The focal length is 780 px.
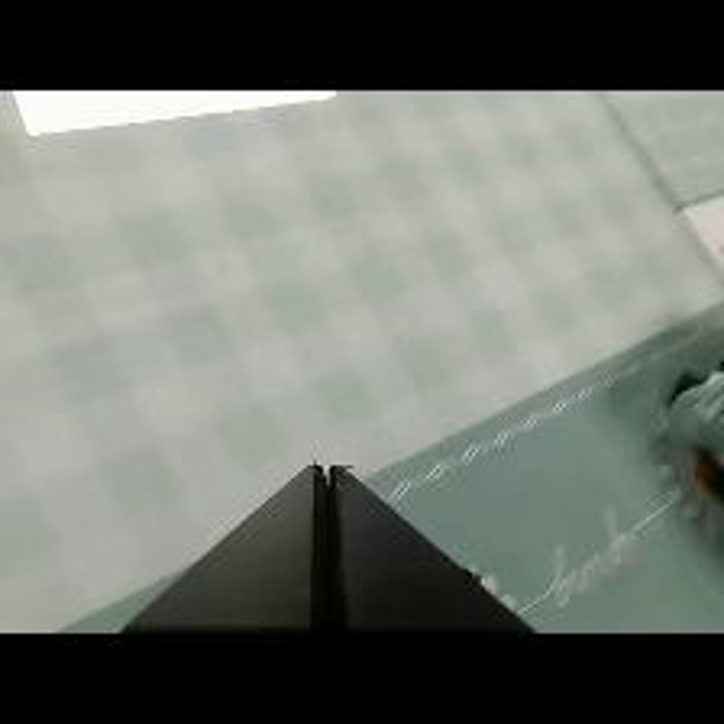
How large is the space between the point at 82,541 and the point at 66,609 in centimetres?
3.7

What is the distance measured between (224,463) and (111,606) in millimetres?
107

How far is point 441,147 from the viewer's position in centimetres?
66.3

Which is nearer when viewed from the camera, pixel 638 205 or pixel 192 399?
pixel 192 399

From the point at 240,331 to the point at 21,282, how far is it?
0.460 ft

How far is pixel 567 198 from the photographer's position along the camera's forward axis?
2.339ft

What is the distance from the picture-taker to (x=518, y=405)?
0.607 m

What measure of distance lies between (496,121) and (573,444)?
0.991ft

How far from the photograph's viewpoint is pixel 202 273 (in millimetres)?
527

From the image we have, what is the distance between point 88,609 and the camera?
0.423 m

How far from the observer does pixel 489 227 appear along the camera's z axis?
0.657 metres

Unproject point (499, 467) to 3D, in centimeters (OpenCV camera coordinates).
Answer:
(12.0, 6.9, 57.8)

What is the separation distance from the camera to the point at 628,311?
0.698m

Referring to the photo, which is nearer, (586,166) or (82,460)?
(82,460)

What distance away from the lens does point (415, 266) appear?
608 mm

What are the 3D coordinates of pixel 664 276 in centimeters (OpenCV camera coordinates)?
(31.0, -9.3, 73.6)

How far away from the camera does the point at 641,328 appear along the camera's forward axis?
698mm

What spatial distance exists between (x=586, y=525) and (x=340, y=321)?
0.245 m

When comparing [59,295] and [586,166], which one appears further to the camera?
[586,166]

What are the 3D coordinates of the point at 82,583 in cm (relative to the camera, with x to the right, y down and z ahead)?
(-14.0, 11.5, 42.6)

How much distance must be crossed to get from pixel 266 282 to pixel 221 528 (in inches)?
6.96
